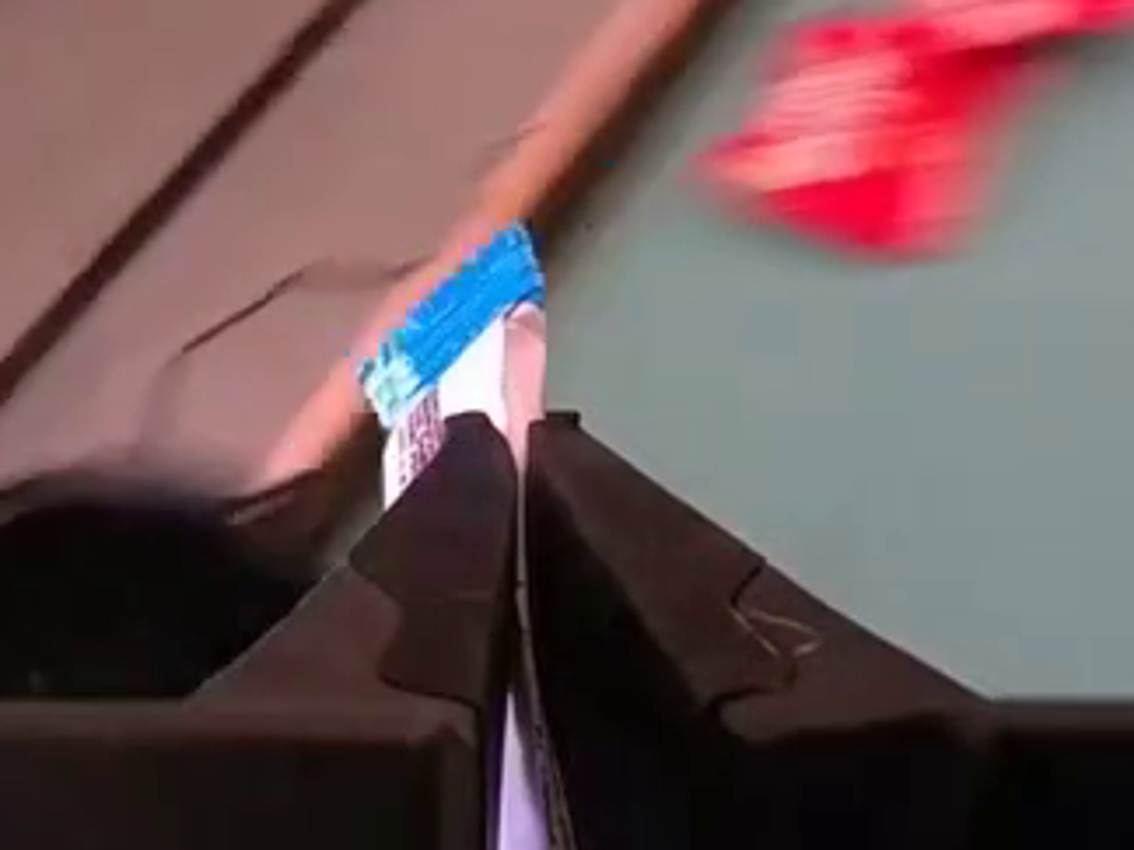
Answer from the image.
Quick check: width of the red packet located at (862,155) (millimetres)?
~73mm
